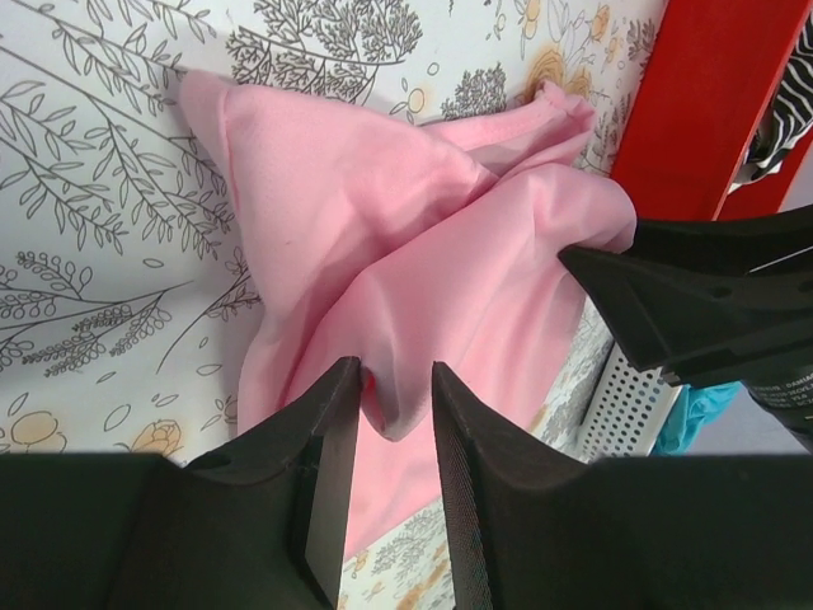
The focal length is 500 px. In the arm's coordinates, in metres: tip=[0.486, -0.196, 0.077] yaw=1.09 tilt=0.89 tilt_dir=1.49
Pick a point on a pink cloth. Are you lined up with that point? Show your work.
Pink cloth: at (404, 242)
Going straight down, the gripper lands at: (297, 315)
Offset right in the image: about 0.054 m
Offset up in the image: about 0.011 m
Image right, in the arm's axes = (cos(yaw), sin(yaw)) = (cos(1.09), sin(1.09)) = (0.462, 0.887)
Image up, in the arm's axes = (-sin(yaw), cos(yaw)) = (-0.887, 0.462)
Move = offset right * image right + offset up * image up = 0.054 * (0.462, 0.887) + 0.011 * (-0.887, 0.462) = (0.015, 0.053) m
New position = tip + move = (0.486, -0.196) + (0.015, 0.053) = (0.501, -0.143) m
Length of the move = sqrt(0.015^2 + 0.053^2) = 0.055 m
Lined up (within 0.02 m)? 0.055 >= 0.02, so no
